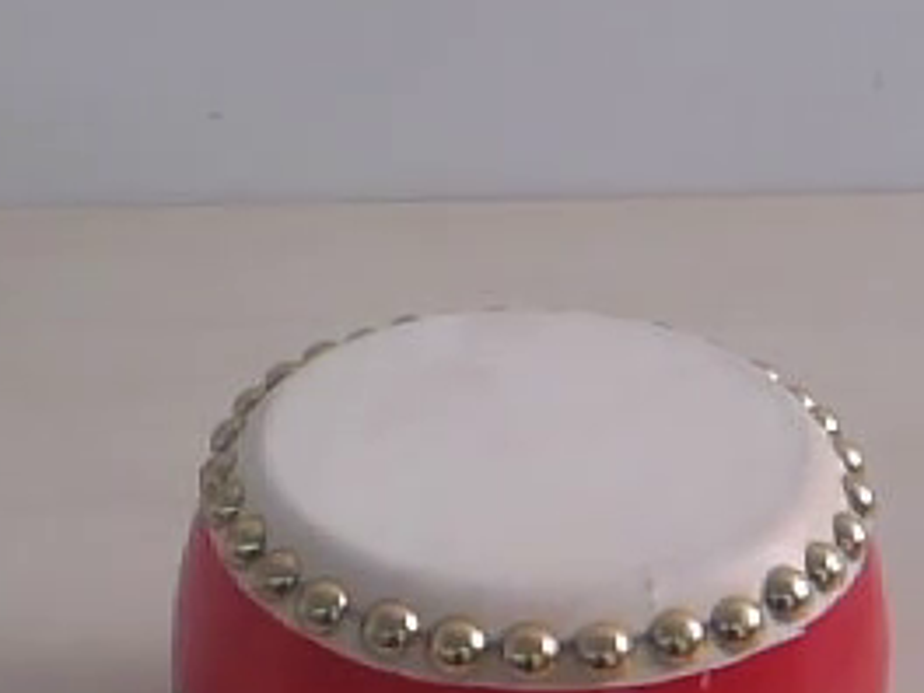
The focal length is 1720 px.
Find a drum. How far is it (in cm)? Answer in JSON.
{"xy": [537, 684], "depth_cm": 27.4}
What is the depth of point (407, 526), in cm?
29.0
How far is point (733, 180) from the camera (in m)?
0.683
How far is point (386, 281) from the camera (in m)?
0.614
